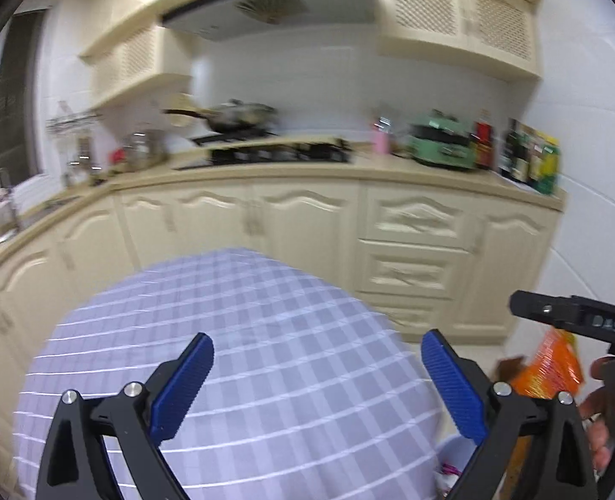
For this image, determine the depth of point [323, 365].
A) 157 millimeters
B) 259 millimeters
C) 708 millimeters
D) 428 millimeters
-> B
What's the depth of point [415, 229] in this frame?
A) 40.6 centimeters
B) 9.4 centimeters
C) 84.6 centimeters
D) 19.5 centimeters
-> C
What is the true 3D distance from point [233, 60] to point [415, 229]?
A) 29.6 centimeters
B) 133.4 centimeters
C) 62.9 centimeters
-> B
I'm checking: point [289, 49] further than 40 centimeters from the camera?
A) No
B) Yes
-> B
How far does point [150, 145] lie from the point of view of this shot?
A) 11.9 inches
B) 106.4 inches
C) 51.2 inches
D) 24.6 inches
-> C
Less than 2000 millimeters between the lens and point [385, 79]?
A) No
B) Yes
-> B
